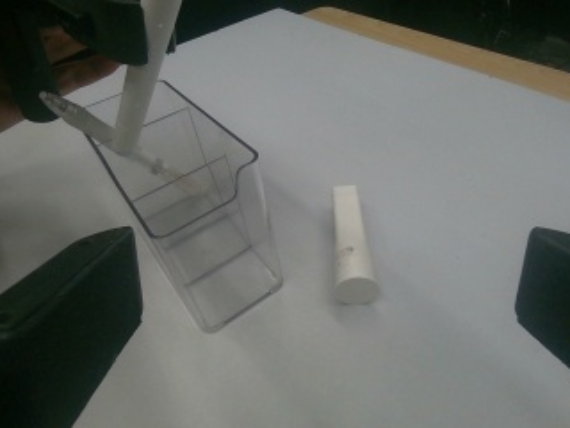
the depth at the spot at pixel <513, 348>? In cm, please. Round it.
about 20 cm

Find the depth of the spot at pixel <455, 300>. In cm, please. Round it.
about 23 cm

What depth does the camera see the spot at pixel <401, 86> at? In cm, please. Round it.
about 42 cm

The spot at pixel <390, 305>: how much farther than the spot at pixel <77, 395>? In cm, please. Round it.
about 17 cm

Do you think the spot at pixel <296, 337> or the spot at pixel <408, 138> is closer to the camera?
the spot at pixel <296, 337>

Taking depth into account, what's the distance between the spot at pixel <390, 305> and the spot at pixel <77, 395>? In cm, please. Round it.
about 20 cm

